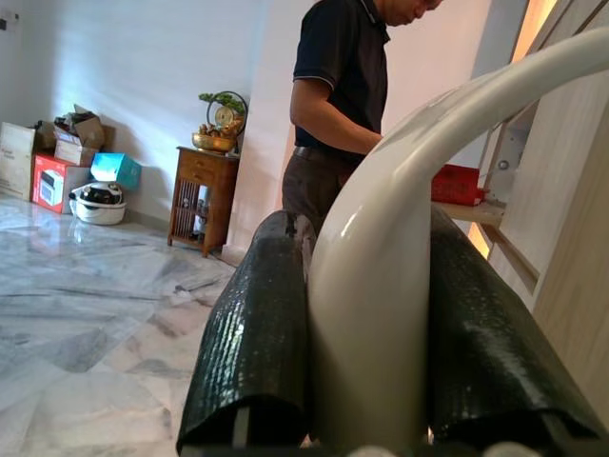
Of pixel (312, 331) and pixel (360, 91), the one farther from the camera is pixel (360, 91).
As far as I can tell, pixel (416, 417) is 6.2 centimeters from the camera.
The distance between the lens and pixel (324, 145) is 103.8 centimeters.
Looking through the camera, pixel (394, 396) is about 6.1 centimeters away.
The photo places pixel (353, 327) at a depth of 6.0 centimeters.
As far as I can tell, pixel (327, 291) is 6.2 centimeters from the camera.
